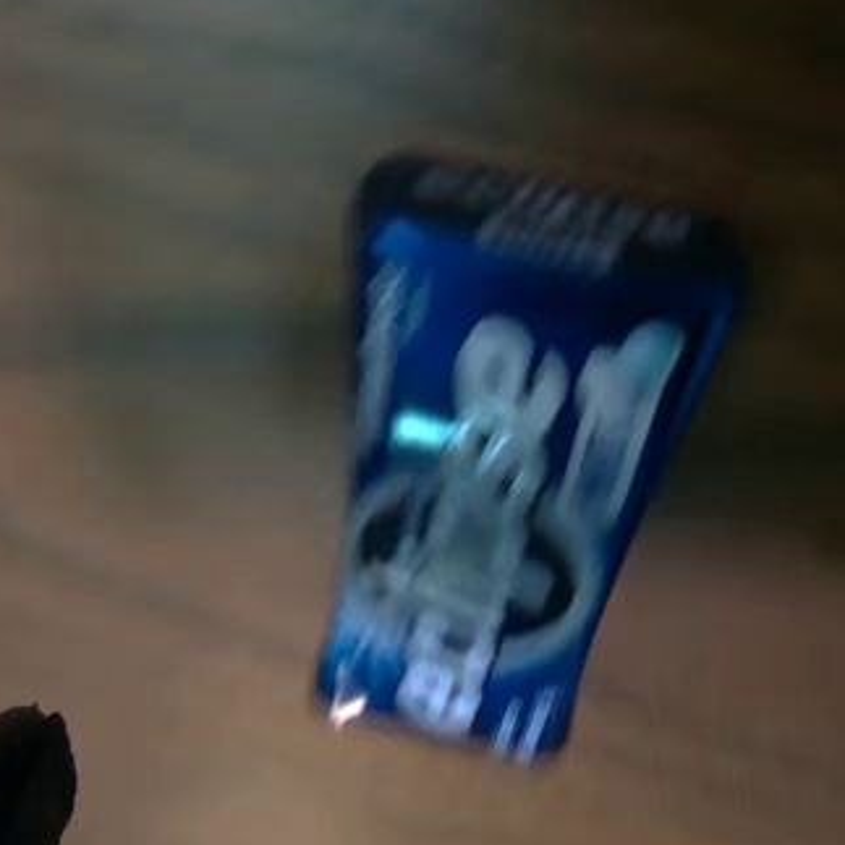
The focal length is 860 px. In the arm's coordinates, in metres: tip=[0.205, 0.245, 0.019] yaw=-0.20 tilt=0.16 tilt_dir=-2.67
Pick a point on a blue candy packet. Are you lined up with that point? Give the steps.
Blue candy packet: at (521, 459)
Going straight down, the gripper lands at: (490, 658)
Gap right in the picture ~ 0.003 m
Gap up in the picture ~ 0.029 m
Picture right, in the arm's axes = (cos(yaw), sin(yaw)) = (cos(-0.20), sin(-0.20)) = (0.980, -0.199)
Picture up, in the arm's axes = (-sin(yaw), cos(yaw)) = (0.199, 0.980)
Move = gap right * picture right + gap up * picture up = 0.003 * (0.980, -0.199) + 0.029 * (0.199, 0.980) = (0.009, 0.028) m
Goal = tip + move = (0.205, 0.245) + (0.009, 0.028) = (0.214, 0.273) m
Length of the move = sqrt(0.009**2 + 0.028**2) = 0.029 m
Lined up (within 0.02 m)? 0.029 >= 0.02, so no
